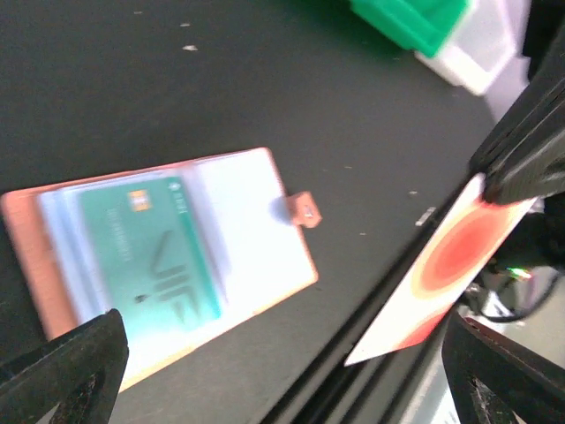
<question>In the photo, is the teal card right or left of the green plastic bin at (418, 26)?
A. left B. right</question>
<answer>A.</answer>
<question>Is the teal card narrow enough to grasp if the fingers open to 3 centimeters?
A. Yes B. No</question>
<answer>B.</answer>
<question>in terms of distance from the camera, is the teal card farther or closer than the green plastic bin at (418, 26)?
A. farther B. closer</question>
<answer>B.</answer>
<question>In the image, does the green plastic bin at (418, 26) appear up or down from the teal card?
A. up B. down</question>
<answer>A.</answer>
